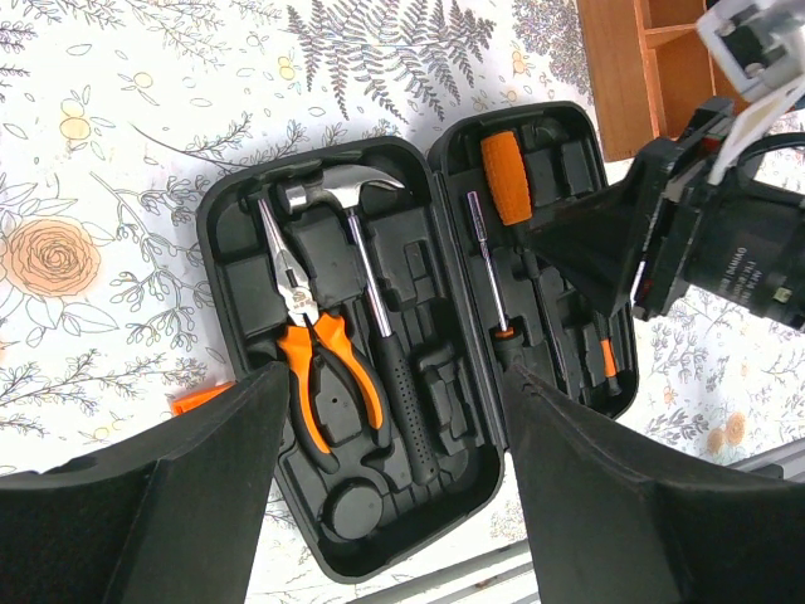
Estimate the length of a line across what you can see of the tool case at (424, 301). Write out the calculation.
Physical span ≈ 25.0 cm
Edge pixels: (384, 138), (477, 510)
Apparent span = √((477 − 384)² + (510 − 138)²) = 383 px
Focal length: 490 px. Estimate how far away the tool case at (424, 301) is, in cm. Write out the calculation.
Distance = focal length × physical span / apparent span = 490 × 25.0 / 383 = 32.0 cm
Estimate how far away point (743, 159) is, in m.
0.22
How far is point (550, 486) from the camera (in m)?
0.10
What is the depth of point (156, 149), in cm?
25.6
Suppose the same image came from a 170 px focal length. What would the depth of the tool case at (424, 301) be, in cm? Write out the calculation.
Distance = focal length × physical span / apparent span = 170 × 25.0 / 383 = 11.1 cm
